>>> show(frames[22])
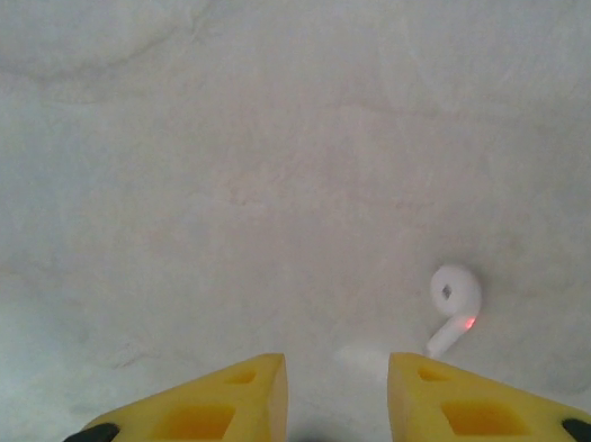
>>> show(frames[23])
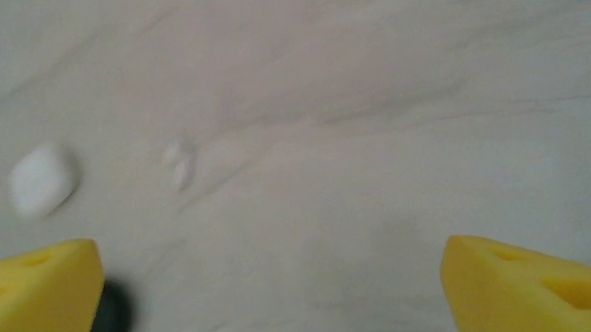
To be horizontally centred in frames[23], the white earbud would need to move right.
